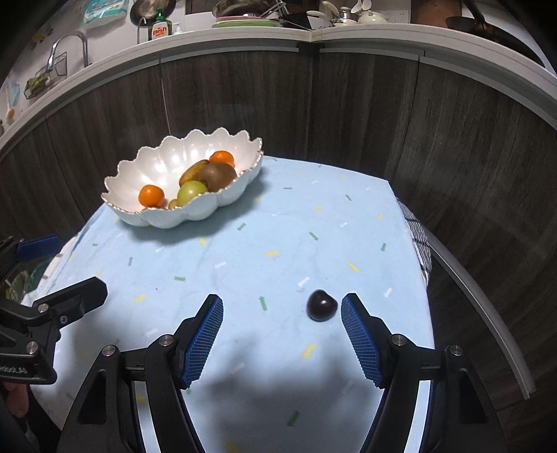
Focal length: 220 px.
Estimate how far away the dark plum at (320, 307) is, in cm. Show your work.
Real size ≈ 2.8 cm
Edge pixels: (311, 319), (330, 295)
Apparent size = √((330 - 311)² + (319 - 295)²) = 31 px
Depth = focal length · real size / apparent size = 220 · 2.8 / 31 = 19.9 cm
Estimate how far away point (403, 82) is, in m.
0.273
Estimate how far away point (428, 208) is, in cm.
33.9
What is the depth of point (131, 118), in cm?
40.7
